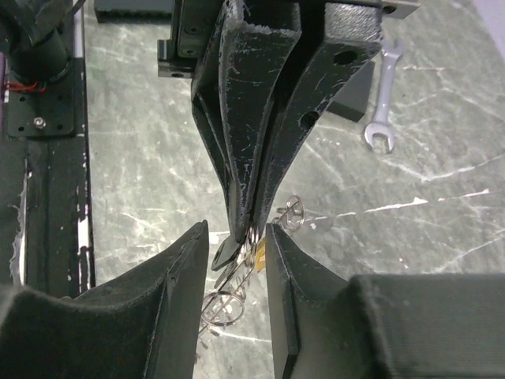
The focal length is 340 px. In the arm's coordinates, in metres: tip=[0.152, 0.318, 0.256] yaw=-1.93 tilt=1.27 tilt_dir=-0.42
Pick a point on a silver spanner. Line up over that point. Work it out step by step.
Silver spanner: at (378, 128)
Going straight down, the gripper lands at: (203, 290)
Error right in the image ≈ 0.238 m
Error up in the image ≈ 0.230 m
Image right, in the arm's axes = (cos(yaw), sin(yaw)) = (cos(-1.93), sin(-1.93)) = (-0.352, -0.936)
Image up, in the arm's axes = (-sin(yaw), cos(yaw)) = (0.936, -0.352)
Move = error right · image right + error up · image up = 0.238 · (-0.352, -0.936) + 0.230 · (0.936, -0.352) = (0.132, -0.304) m
Goal = tip + move = (0.152, 0.318) + (0.132, -0.304) = (0.284, 0.014) m
Length of the move = √(0.132² + (-0.304)²) = 0.331 m
Already lined up (within 0.02 m)? 0.331 ≥ 0.02, so no
